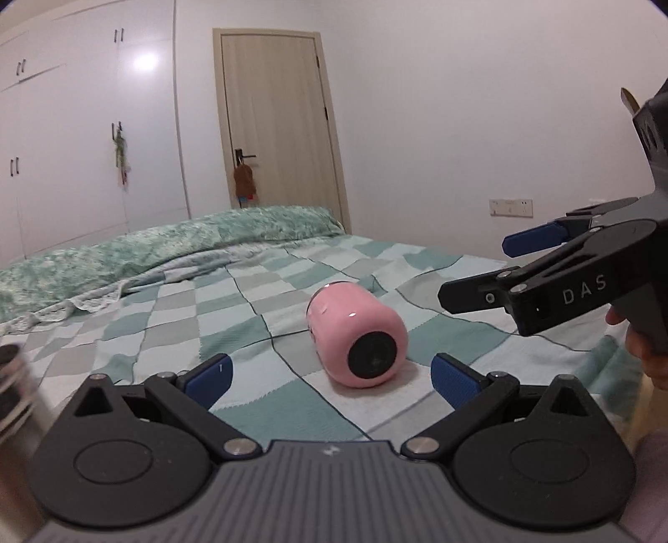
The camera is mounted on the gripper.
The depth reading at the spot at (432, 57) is 1.4 meters.
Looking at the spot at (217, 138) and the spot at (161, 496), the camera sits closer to the spot at (161, 496).
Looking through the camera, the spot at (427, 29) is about 1.3 meters away.
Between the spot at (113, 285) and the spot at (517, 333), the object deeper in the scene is the spot at (113, 285).
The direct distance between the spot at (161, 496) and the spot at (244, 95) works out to 2.4 meters.
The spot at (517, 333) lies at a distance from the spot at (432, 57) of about 1.8 meters.
